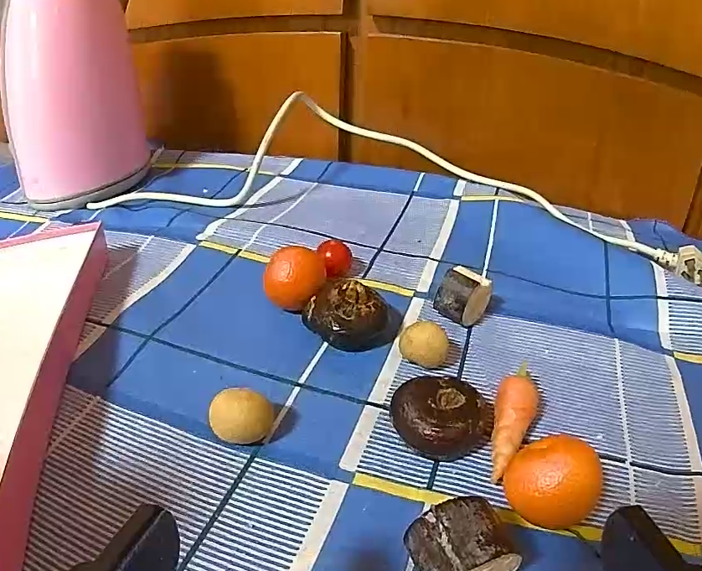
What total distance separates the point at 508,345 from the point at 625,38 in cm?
33.9

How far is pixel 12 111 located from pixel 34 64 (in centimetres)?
5.5

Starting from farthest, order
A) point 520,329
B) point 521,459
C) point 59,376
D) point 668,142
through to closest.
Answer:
point 668,142 → point 520,329 → point 59,376 → point 521,459

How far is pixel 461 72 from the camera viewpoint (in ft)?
1.560

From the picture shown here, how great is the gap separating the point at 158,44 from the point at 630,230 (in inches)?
22.33

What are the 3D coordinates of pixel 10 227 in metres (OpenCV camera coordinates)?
(-0.335, -0.068, 0.426)

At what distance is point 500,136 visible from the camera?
0.492m

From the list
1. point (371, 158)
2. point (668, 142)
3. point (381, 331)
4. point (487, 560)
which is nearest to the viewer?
point (487, 560)

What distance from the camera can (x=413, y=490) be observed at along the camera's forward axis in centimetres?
20.3

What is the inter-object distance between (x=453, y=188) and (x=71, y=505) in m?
0.401

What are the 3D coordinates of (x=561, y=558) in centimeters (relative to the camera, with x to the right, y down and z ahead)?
(8.3, 10.6, 17.0)

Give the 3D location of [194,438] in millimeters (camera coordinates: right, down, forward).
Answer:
(-73, 68, 223)

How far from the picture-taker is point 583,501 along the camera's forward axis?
0.167 m

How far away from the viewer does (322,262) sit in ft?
1.015

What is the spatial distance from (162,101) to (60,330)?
43.4 centimetres

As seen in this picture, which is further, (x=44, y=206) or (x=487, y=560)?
(x=44, y=206)

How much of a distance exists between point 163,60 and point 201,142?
0.387 ft

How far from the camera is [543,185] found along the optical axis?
501 mm

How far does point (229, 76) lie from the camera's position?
54.8 cm

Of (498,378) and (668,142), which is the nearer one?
(498,378)

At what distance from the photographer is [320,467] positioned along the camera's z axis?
0.213 meters

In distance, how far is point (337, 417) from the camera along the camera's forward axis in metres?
0.239

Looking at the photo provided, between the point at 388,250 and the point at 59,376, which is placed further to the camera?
the point at 388,250
